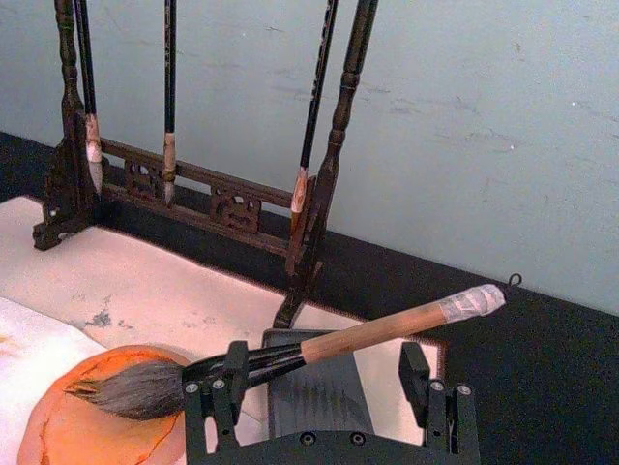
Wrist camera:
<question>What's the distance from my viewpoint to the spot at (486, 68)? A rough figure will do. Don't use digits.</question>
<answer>Thirty-eight centimetres</answer>
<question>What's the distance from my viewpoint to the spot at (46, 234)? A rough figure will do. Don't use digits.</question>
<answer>Thirty-seven centimetres</answer>
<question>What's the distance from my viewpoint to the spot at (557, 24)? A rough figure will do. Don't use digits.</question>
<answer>Thirty-four centimetres</answer>
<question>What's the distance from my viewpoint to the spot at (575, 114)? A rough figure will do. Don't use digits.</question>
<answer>Thirty-seven centimetres</answer>
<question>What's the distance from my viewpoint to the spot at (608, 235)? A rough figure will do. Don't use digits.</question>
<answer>Forty-one centimetres</answer>
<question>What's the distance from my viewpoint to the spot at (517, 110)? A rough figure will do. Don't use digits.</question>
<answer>Thirty-eight centimetres</answer>
